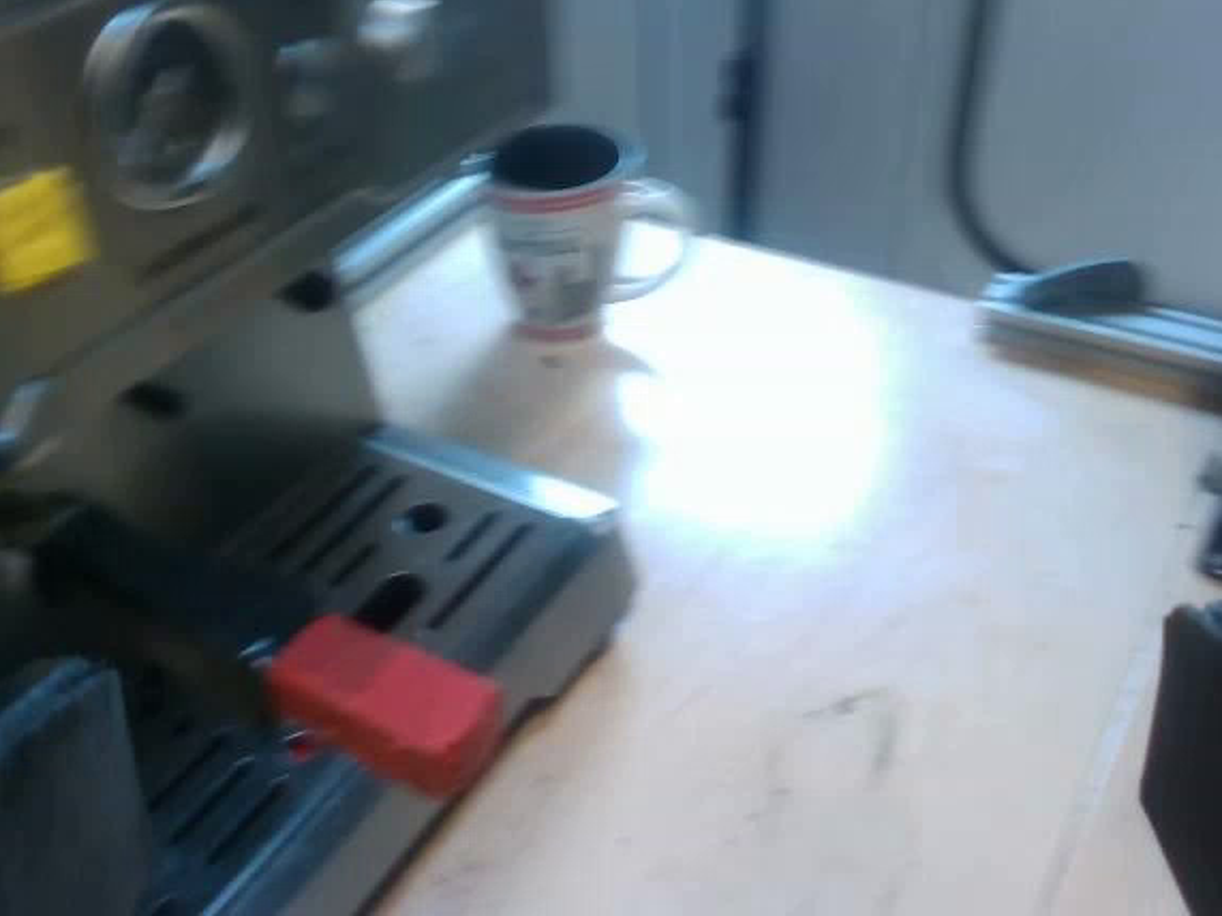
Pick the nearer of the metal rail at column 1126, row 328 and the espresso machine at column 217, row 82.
the espresso machine
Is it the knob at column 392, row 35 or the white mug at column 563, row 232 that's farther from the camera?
the white mug
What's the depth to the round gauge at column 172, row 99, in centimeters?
28.1 cm
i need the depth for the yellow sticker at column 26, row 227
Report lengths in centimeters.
25.6 cm
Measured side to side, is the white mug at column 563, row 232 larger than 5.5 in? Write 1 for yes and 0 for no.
0
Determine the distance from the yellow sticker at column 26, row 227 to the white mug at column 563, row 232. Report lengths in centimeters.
42.3 cm
